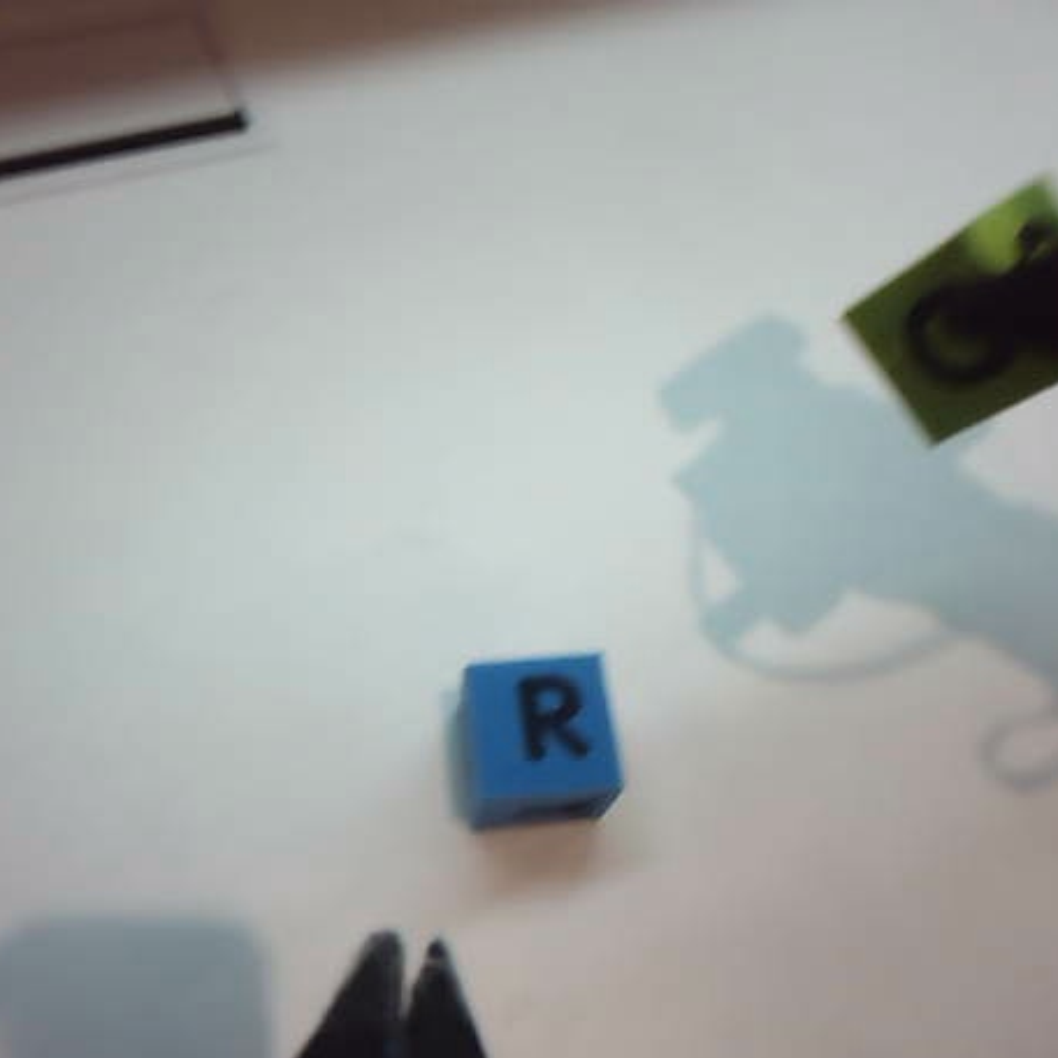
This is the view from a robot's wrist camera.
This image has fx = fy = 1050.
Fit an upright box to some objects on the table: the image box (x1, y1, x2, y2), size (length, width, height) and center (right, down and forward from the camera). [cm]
- blue cube: [459, 654, 622, 828], [5.3, 5.2, 4.8], [0.0, 8.2, 38.7] cm

